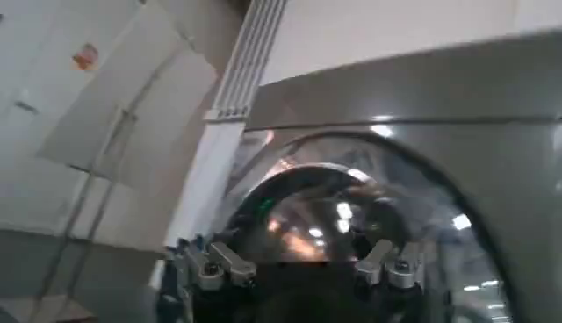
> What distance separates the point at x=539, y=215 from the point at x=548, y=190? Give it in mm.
~31 millimeters
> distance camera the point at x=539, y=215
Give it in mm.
That's 315 millimeters.
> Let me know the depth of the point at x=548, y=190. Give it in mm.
Close to 320 millimeters.
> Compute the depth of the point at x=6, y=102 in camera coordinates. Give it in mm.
Close to 2146 millimeters.
